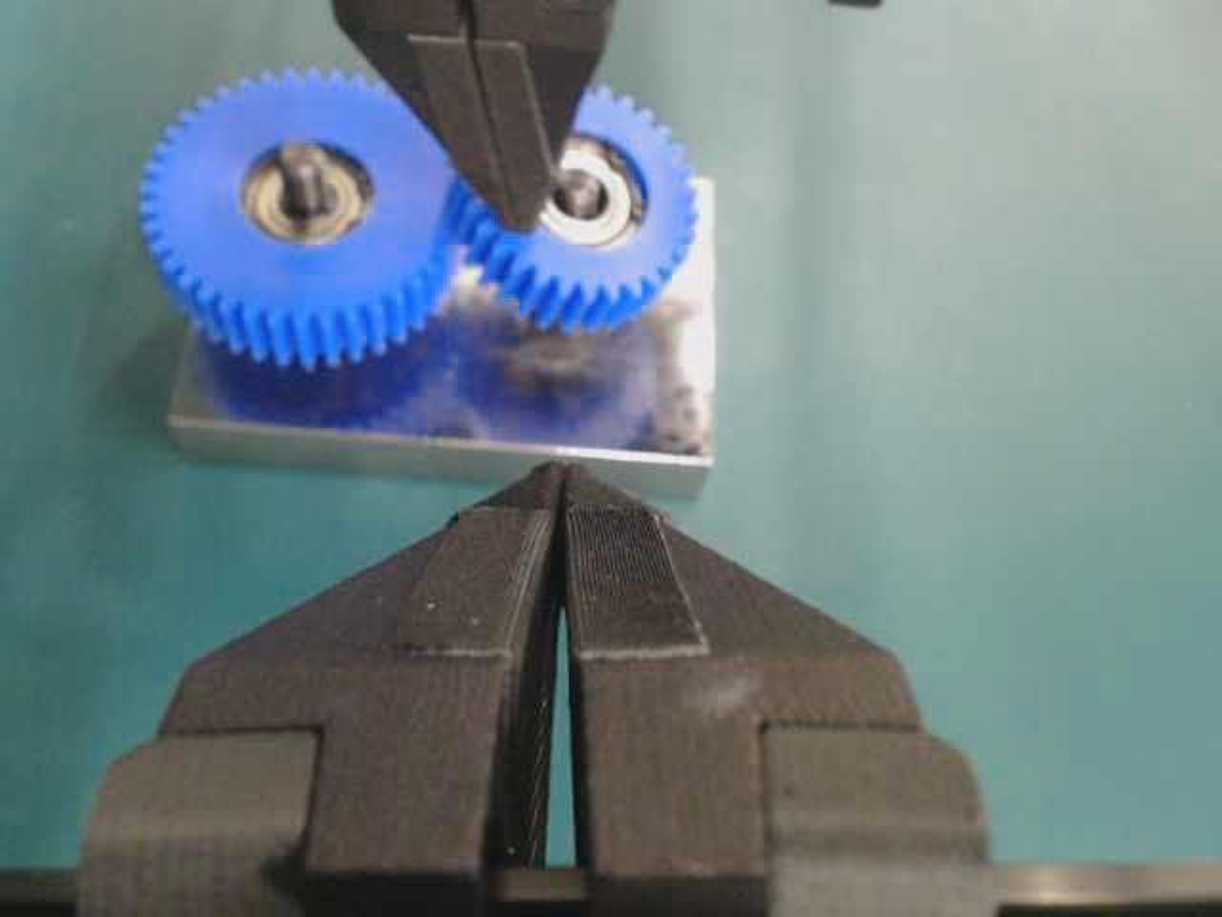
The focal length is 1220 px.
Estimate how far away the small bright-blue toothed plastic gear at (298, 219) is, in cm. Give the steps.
True span: about 7.8 cm
Endpoints: (141, 216), (441, 223)
Span in the image = sqrt((441 - 141)^2 + (223 - 216)^2) = 300 px
Distance from the camera = focal length * true span / span in the image = 1220 * 7.8 / 300 = 31.7 cm
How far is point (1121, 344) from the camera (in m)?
0.392
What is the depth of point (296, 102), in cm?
33.2
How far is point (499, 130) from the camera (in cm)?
25.3
